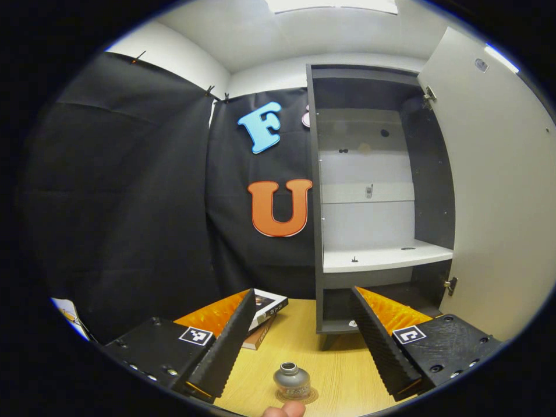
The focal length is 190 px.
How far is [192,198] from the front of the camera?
836 mm

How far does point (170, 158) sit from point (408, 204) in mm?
1032

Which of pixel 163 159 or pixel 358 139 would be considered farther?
pixel 163 159

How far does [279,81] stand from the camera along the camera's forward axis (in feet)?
3.68

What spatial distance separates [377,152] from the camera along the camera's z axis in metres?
0.59

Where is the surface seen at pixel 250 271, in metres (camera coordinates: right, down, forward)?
(-0.146, 0.349, 0.869)

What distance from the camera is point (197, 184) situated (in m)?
0.86

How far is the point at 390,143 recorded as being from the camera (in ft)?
1.88

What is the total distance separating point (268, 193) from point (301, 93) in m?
0.70

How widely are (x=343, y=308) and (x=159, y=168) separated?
937 millimetres

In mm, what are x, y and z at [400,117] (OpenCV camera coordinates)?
(478, -423, 545)

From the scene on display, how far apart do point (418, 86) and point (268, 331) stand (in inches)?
40.74

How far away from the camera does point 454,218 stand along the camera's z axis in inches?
11.97

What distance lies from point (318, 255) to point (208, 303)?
2.551ft

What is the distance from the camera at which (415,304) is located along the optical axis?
0.35 meters

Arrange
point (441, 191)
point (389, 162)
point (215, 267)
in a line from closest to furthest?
point (441, 191)
point (389, 162)
point (215, 267)

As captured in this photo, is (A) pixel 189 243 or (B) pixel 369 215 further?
(A) pixel 189 243

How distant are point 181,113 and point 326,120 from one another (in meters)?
0.74

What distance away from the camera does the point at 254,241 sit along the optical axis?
850 mm

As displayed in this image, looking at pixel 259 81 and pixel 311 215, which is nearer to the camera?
pixel 311 215

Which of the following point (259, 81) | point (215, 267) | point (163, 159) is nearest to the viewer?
point (163, 159)

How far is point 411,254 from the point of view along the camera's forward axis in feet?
1.15

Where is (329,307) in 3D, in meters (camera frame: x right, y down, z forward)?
(0.137, 0.327, 0.452)
